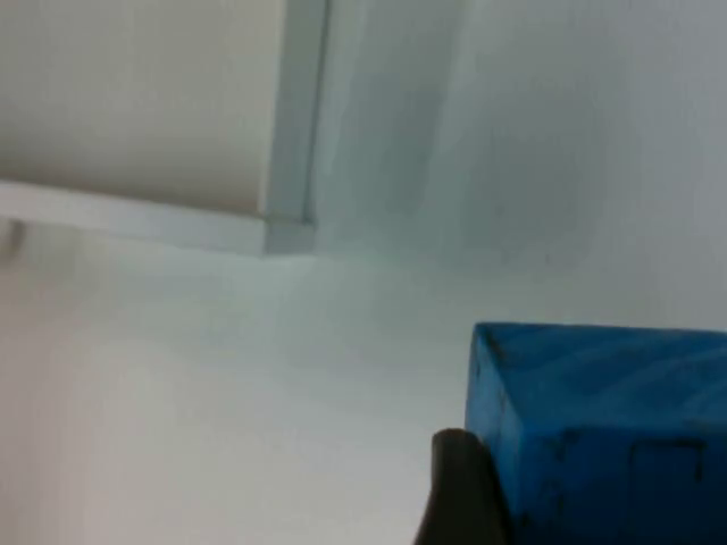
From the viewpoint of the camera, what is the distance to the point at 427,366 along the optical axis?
0.274m

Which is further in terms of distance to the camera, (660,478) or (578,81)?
(578,81)

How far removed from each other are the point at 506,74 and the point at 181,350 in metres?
0.172

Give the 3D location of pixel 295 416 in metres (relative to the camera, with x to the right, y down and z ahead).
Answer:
(-0.027, 0.050, 0.280)

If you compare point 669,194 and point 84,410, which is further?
point 84,410

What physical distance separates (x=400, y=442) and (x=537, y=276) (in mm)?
85

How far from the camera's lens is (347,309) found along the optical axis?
0.917 ft

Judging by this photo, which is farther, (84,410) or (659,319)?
(84,410)

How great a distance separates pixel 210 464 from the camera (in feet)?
0.928

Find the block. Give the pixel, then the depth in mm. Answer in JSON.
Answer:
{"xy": [601, 432], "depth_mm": 84}

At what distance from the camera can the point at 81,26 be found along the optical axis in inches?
11.72

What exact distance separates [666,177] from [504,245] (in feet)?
0.214

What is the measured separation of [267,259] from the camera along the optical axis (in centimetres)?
28.4

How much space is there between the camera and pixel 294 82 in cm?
28.5

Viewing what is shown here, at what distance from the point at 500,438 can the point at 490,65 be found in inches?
8.28

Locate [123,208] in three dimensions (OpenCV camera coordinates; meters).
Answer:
(-0.100, -0.035, 0.291)

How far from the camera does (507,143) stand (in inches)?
10.80

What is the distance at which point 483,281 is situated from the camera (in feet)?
0.896
